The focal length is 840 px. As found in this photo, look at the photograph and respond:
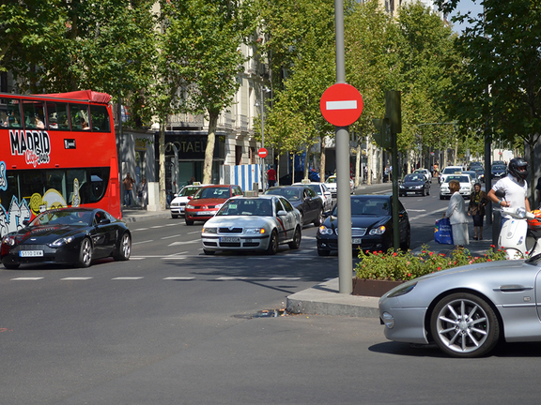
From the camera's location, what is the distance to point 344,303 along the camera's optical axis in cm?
1024

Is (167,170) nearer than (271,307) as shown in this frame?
No

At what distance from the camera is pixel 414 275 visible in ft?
33.8

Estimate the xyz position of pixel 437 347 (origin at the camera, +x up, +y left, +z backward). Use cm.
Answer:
(-142, -163, -826)

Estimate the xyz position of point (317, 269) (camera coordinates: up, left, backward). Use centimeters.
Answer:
(-133, -94, -1668)

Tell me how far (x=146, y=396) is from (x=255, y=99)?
65402 millimetres

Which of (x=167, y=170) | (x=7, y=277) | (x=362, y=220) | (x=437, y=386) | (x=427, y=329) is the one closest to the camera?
(x=437, y=386)

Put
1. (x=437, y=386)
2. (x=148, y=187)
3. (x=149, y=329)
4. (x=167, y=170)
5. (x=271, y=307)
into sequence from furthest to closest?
(x=167, y=170) → (x=148, y=187) → (x=271, y=307) → (x=149, y=329) → (x=437, y=386)

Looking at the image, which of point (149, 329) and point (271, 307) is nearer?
point (149, 329)

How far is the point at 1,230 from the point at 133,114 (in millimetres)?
25803

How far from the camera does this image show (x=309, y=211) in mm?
30641

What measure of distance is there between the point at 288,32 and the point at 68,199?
4295 centimetres

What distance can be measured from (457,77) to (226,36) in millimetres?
29773

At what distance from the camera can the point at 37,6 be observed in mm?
30027

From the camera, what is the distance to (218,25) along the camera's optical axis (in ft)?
148

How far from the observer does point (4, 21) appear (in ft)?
96.3

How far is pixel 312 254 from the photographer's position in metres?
20.4

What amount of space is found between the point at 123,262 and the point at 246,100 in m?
49.8

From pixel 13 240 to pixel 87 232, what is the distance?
1544 mm

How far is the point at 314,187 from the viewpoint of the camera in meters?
38.3

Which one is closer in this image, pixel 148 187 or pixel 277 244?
pixel 277 244

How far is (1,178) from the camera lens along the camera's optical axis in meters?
20.4

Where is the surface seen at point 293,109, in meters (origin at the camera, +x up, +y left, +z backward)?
(7.16, -1.76, -64.71)
